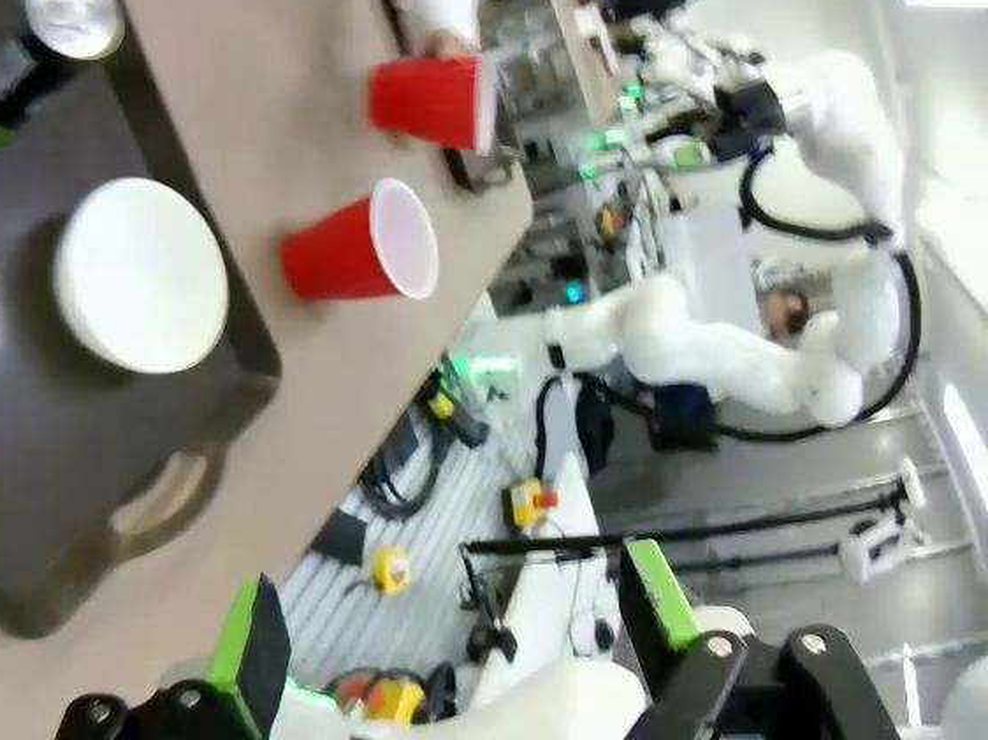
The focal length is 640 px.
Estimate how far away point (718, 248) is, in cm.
257.7
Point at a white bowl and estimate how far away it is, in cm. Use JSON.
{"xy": [141, 292], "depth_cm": 33.6}
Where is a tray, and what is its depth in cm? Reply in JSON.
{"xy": [16, 440], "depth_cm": 29.6}
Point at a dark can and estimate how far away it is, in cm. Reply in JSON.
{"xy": [71, 18], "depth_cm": 23.7}
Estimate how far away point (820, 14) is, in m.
3.530
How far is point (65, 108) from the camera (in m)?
0.351
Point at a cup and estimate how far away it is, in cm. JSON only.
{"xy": [373, 248], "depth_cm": 47.3}
